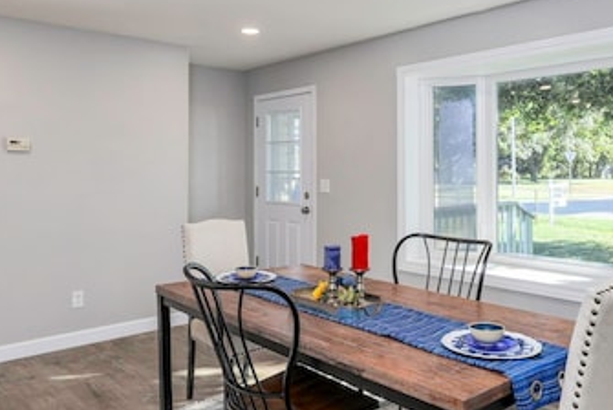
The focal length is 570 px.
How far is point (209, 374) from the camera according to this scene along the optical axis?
3.70 meters

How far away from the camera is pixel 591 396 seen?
61.0 inches

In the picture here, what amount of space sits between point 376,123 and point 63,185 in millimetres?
2357

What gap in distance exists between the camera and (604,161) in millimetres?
3332

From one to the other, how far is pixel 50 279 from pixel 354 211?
2294mm

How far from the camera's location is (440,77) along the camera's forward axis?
409 cm

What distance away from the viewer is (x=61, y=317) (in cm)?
429

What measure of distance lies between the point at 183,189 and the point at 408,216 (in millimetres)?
1890

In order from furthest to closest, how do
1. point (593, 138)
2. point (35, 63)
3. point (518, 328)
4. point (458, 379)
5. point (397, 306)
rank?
point (35, 63) → point (593, 138) → point (397, 306) → point (518, 328) → point (458, 379)

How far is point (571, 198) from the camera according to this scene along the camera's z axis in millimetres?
3551

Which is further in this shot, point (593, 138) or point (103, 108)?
point (103, 108)

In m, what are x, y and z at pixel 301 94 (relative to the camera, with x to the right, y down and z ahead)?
(-0.04, -1.02, 5.14)

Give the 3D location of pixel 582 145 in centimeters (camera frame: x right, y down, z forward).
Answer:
(174, -38, 345)

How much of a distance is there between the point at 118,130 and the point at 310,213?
5.75ft

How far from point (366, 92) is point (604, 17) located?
1.92m

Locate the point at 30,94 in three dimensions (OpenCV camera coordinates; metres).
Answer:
(-1.91, -0.78, 4.05)

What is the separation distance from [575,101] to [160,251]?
330 centimetres

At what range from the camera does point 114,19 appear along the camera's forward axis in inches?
154

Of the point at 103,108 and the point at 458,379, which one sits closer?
the point at 458,379

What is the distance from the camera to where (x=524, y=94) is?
376 centimetres

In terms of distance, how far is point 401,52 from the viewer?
4195 millimetres

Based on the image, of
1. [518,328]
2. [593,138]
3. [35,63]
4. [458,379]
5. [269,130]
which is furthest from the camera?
[269,130]

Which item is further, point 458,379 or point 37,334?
point 37,334
